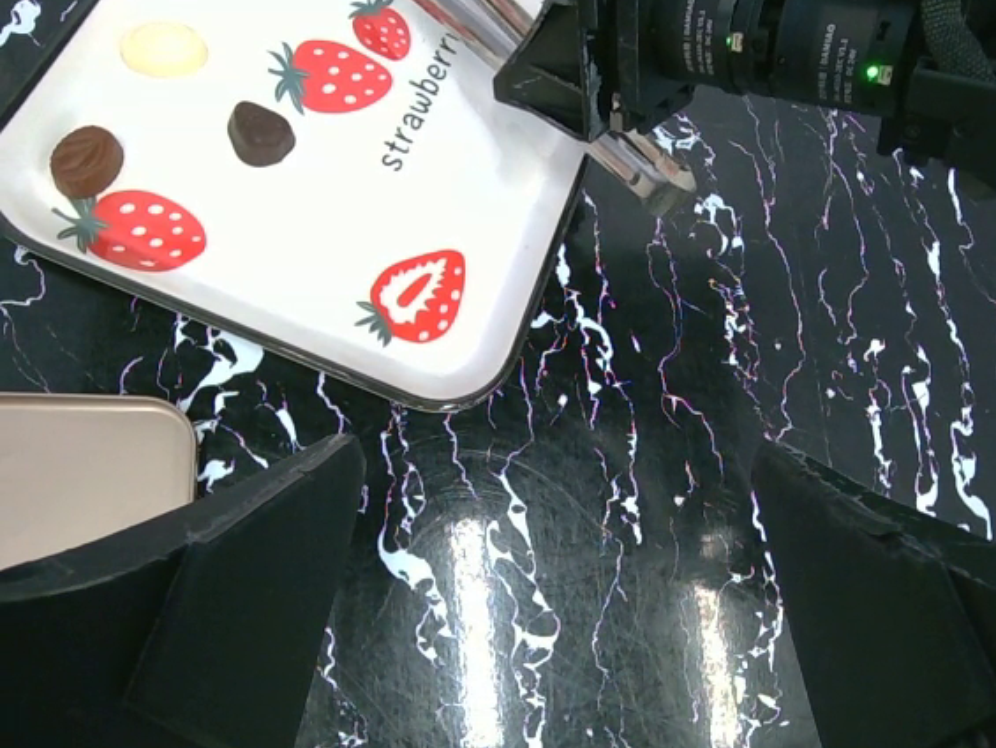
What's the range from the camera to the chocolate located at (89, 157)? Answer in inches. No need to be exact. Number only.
13
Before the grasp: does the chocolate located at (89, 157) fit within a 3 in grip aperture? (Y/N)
Y
